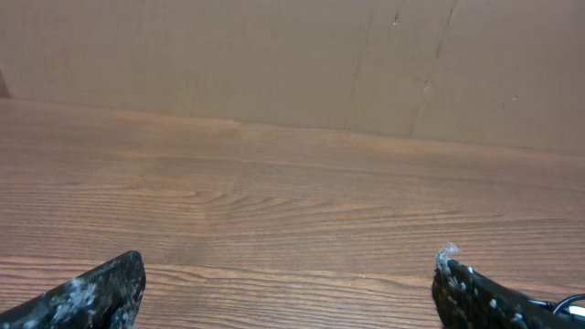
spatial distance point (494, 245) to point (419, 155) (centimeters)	23
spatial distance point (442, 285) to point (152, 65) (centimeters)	61
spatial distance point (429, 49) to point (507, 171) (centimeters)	28
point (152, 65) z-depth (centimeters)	56
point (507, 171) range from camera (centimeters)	56
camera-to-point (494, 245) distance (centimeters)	37
